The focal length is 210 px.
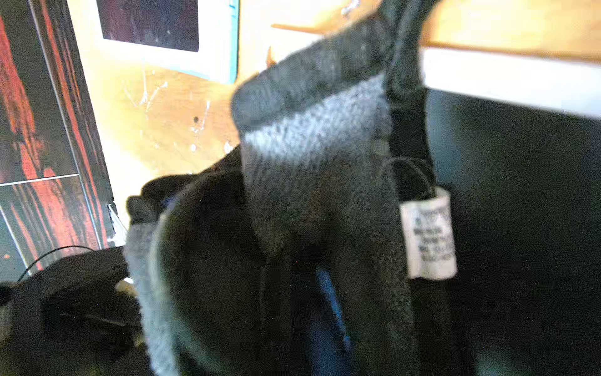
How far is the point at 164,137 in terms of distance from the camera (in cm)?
19.0

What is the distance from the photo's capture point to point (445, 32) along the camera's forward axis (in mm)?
52

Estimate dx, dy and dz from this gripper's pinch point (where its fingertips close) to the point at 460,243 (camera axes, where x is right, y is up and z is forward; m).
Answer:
(0.044, 0.036, -0.036)

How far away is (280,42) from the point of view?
8.5cm

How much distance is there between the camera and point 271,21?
0.087 meters

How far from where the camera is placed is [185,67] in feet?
0.445

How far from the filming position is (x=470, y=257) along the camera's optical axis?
5.9 centimetres

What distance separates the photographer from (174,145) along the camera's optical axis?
0.180 metres

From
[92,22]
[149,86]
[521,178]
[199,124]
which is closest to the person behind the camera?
[521,178]

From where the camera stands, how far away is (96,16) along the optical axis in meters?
0.246

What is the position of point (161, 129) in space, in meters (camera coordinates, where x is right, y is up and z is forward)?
(-0.129, 0.048, 0.192)

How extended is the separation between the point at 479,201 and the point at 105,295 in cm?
16.1

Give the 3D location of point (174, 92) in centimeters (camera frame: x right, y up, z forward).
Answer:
(-9.5, 6.6, 15.7)

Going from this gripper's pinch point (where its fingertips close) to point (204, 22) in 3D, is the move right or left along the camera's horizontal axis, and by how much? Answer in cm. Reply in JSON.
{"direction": "left", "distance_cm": 5.3}

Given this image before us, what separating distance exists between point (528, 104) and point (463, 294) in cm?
4.9

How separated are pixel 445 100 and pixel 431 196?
2.4 centimetres

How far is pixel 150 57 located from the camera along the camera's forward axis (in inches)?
6.63

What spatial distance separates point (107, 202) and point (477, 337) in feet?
2.321

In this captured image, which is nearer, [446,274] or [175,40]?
[446,274]

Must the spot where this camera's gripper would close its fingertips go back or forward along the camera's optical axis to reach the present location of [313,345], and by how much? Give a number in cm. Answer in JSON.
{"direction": "back", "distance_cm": 3.1}

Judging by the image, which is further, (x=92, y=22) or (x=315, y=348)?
(x=92, y=22)

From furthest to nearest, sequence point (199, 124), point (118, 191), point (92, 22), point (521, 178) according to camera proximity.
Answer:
point (118, 191) > point (92, 22) > point (199, 124) > point (521, 178)

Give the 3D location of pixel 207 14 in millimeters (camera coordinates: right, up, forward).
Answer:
(-49, 84, 109)

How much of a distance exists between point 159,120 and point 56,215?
0.519 m

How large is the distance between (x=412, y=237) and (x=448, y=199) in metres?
0.014

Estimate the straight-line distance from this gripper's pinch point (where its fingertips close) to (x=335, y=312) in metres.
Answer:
0.032
